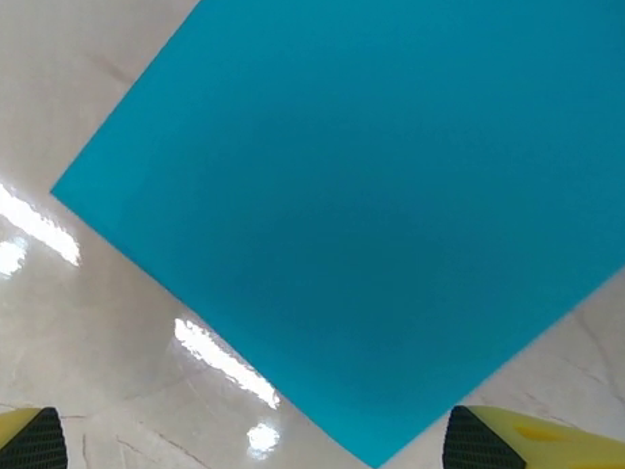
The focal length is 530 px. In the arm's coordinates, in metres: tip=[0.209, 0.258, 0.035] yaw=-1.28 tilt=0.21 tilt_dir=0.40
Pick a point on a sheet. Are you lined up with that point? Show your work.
Sheet: pixel (401, 166)
Going straight down, the gripper lands at: (255, 365)
Error right in the image ≈ 0.029 m
Error up in the image ≈ 0.044 m
Image right, in the arm's axes = (cos(yaw), sin(yaw)) = (cos(-1.28), sin(-1.28)) = (0.287, -0.958)
Image up, in the arm's axes = (-sin(yaw), cos(yaw)) = (0.958, 0.287)
Move = error right × image right + error up × image up = 0.029 × (0.287, -0.958) + 0.044 × (0.958, 0.287) = (0.050, -0.015) m
Goal = tip + move = (0.209, 0.258) + (0.050, -0.015) = (0.259, 0.243) m
Distance to move = √(0.050² + (-0.015)²) = 0.052 m
Lined up (within 0.02 m)? 0.052 ≥ 0.02, so no
